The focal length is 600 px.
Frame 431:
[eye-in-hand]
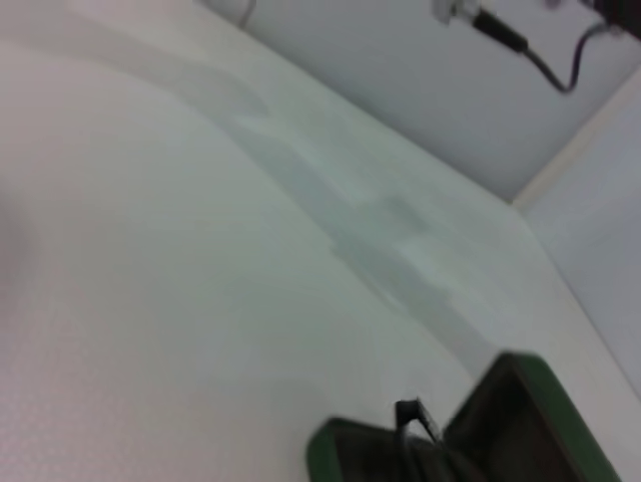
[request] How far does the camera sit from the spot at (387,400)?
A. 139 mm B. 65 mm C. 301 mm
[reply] C. 301 mm
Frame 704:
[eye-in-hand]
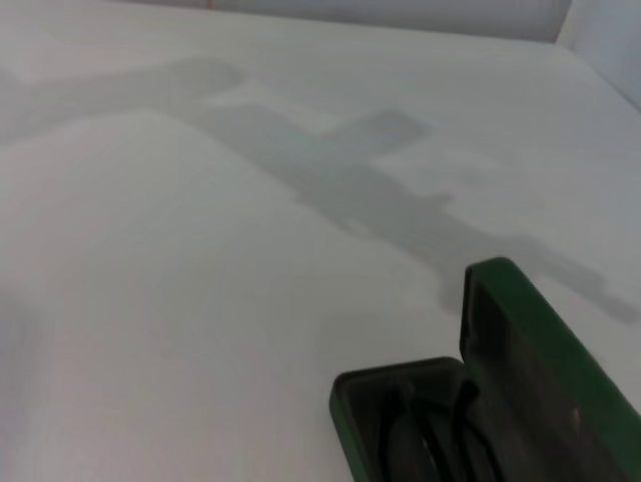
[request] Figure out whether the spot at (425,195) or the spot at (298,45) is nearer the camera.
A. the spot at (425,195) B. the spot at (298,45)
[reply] A. the spot at (425,195)
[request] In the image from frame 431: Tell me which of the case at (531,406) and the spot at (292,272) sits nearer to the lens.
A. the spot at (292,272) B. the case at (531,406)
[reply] B. the case at (531,406)
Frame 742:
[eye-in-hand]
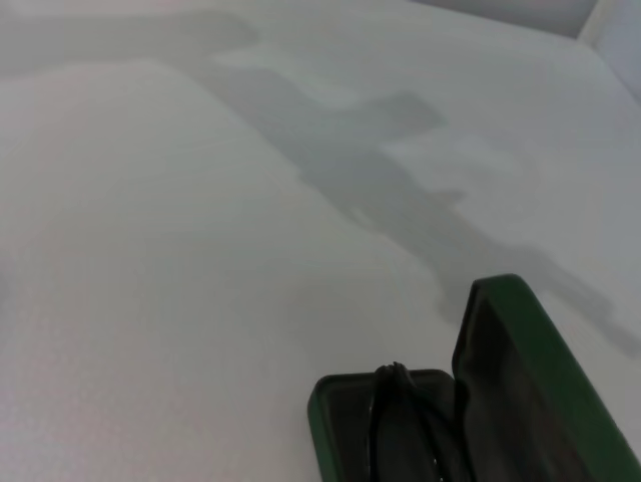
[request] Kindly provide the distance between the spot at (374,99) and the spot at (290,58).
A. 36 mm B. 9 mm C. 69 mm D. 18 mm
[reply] C. 69 mm
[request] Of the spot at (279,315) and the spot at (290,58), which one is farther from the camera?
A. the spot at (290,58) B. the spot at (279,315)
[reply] A. the spot at (290,58)
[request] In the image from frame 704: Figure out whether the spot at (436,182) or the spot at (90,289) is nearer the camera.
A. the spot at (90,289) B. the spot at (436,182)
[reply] A. the spot at (90,289)
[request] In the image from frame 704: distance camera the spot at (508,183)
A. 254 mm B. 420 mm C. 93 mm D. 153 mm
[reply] B. 420 mm
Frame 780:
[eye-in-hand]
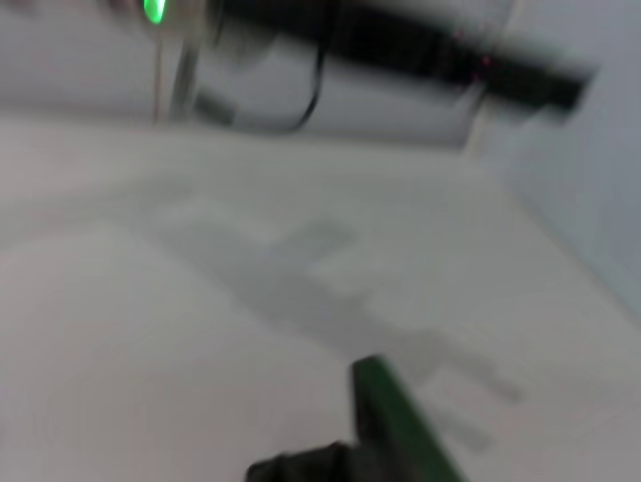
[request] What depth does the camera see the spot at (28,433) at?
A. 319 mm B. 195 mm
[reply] A. 319 mm
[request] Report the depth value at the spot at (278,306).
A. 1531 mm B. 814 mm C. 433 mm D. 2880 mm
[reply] C. 433 mm
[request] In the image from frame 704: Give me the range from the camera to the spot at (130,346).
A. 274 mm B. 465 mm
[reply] A. 274 mm
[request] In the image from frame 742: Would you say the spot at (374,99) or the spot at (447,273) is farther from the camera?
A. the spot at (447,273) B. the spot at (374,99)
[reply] B. the spot at (374,99)
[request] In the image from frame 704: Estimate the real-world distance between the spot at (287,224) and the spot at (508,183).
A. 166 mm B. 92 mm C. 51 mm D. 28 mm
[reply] A. 166 mm
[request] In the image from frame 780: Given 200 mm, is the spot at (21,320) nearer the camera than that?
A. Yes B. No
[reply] B. No
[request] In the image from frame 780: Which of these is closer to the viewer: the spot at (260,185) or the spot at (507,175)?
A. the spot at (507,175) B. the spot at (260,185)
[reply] B. the spot at (260,185)
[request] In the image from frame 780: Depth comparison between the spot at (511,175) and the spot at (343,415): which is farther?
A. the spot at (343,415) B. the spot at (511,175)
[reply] B. the spot at (511,175)
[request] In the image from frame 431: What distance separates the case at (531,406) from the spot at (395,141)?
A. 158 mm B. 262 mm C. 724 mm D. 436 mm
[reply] D. 436 mm
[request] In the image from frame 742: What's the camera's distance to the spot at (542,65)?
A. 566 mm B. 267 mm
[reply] A. 566 mm
